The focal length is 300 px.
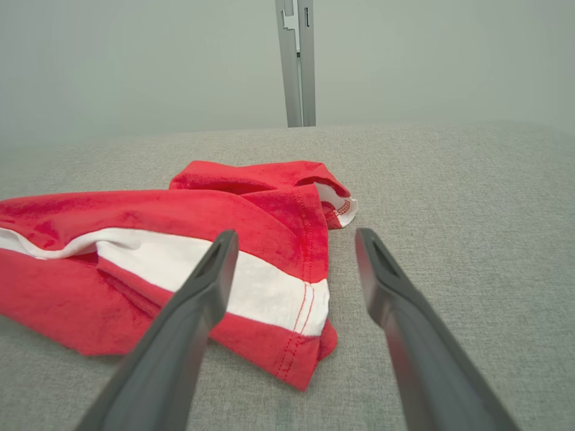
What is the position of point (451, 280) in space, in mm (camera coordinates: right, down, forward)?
(121, 48, 218)

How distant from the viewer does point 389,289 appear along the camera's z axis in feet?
0.27

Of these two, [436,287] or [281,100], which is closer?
[436,287]

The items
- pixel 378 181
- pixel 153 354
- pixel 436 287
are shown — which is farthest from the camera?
pixel 378 181

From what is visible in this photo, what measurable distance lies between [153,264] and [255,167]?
0.393 ft

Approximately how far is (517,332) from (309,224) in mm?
151

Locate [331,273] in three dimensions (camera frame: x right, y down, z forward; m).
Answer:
(0.034, 0.045, 0.229)

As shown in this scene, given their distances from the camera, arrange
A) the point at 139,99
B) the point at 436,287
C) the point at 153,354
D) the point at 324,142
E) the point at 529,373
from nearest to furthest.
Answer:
the point at 153,354
the point at 529,373
the point at 436,287
the point at 324,142
the point at 139,99

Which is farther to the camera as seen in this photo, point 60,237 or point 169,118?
point 169,118

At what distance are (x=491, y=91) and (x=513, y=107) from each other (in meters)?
0.07

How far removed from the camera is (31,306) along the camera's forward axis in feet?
0.58

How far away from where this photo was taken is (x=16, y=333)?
0.21 meters

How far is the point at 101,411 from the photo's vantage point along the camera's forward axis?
0.171ft

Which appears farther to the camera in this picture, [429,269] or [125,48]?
[125,48]

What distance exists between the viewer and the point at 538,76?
0.64 m

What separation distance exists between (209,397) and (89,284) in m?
0.10

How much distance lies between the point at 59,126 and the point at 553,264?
112.5 centimetres

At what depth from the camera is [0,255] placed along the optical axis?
195 mm

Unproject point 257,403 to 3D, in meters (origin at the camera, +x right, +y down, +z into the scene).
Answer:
(-0.018, 0.110, 0.172)

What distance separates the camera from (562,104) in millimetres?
663

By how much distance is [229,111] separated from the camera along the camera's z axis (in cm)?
76.7

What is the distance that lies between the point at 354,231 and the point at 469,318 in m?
0.10

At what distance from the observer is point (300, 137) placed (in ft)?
1.40
